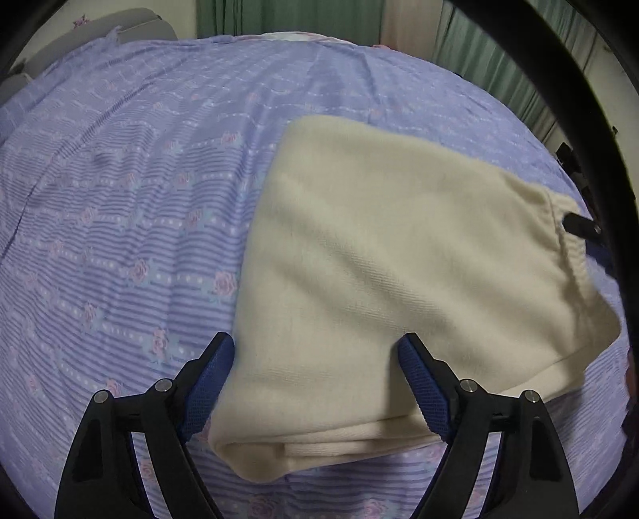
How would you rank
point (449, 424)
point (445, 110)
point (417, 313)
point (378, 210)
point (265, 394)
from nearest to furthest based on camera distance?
point (449, 424)
point (265, 394)
point (417, 313)
point (378, 210)
point (445, 110)

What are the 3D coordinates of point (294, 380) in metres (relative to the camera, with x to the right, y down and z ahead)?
(-0.010, 0.048, 0.100)

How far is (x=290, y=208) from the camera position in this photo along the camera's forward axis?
13.7 cm

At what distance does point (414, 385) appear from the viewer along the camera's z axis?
9.0 cm

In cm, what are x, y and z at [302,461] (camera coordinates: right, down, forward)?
(-0.8, 9.7, 9.8)

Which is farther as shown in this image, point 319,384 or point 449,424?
point 319,384

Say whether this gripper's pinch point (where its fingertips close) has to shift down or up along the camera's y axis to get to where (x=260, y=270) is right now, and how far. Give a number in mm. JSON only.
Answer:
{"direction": "up", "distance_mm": 35}

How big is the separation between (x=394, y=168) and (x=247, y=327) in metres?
0.143

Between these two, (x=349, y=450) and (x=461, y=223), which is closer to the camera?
(x=349, y=450)

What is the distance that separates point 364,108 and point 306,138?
0.206 meters

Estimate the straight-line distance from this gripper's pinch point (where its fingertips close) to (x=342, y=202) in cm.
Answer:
7.9

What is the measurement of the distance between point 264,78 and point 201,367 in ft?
1.545

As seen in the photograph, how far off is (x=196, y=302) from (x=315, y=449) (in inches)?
4.77

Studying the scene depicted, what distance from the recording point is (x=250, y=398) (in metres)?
0.095

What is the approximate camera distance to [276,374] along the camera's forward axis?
100 mm

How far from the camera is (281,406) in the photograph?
9.3cm

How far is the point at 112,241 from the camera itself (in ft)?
0.561

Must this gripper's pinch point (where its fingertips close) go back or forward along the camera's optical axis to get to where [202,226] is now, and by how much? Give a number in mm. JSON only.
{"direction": "forward", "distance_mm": 53}

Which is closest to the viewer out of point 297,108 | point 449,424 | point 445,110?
point 449,424

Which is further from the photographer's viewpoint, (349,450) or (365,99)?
(365,99)

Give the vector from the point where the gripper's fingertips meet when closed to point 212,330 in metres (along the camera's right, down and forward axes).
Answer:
(-0.069, 0.005, 0.018)

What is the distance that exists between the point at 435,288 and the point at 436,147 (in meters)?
0.124

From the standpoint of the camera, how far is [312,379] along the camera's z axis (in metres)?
0.101

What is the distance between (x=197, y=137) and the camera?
0.778ft

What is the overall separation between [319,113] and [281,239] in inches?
9.50

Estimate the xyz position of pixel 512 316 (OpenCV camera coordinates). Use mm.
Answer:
(132, 31, 126)

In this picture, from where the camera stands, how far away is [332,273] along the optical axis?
12.2 cm
